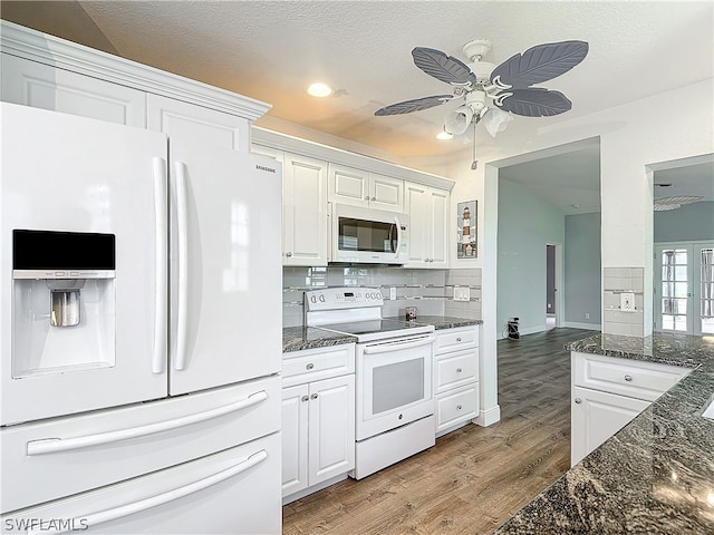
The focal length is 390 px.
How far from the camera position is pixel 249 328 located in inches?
64.4

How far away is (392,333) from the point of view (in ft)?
8.82

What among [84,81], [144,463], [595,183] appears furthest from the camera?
[595,183]

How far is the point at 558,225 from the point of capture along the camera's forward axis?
9.12m

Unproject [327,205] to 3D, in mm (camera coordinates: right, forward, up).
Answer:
(-219, 2861, 458)

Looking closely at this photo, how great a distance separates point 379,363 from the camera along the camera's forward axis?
103 inches

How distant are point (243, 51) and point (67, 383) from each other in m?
1.82

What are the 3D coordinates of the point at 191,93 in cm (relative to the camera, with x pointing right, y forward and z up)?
(-81, 189, 85)

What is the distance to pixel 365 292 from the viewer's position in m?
3.37

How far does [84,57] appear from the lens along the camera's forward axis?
5.25ft

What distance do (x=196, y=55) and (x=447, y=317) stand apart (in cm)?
291

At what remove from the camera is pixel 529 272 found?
8.16 meters

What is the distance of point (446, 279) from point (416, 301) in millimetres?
372

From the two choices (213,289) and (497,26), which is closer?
(213,289)

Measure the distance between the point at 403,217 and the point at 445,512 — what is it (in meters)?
2.14

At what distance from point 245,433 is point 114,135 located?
1.24m

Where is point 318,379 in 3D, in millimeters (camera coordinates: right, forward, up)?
(-232, 2336, -677)

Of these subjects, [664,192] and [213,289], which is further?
[664,192]

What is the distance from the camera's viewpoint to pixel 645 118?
2641mm

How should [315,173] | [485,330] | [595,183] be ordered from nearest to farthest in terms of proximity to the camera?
[315,173], [485,330], [595,183]

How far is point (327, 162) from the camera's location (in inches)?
113

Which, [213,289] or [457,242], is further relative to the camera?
[457,242]

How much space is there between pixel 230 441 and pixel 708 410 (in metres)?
1.78
